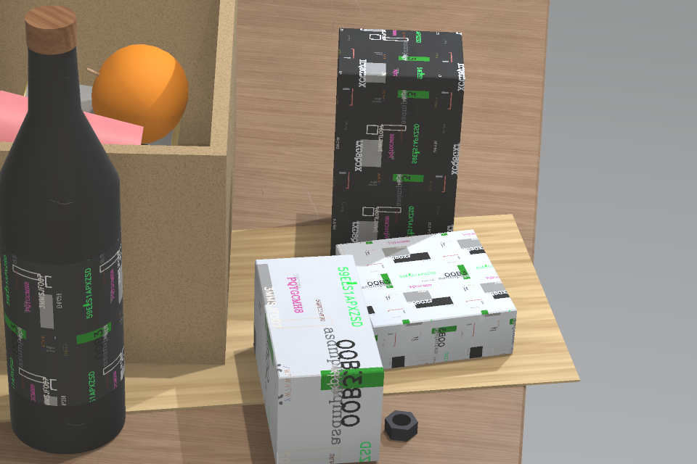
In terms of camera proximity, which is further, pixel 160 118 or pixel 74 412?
pixel 160 118

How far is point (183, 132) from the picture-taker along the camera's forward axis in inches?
67.55

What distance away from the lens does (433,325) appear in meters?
1.475

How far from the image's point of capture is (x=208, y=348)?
1.476m

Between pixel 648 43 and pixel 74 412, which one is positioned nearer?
pixel 74 412

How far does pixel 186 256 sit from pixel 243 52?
462mm

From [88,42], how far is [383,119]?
10.99 inches

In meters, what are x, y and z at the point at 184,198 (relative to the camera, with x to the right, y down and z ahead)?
(-0.107, -0.022, 1.408)

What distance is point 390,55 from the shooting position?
152.5cm

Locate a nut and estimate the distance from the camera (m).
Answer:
[401, 425], 1.438 m

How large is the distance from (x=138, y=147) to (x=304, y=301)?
0.150 m

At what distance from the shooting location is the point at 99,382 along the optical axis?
1376 mm

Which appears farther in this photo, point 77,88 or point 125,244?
point 125,244

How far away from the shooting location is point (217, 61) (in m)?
1.494

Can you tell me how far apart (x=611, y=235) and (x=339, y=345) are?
5.639 feet

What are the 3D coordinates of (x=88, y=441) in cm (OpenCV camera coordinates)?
(-16.9, 13.7, 139.6)

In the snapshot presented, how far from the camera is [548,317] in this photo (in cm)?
154.6

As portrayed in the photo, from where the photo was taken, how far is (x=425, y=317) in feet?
4.834
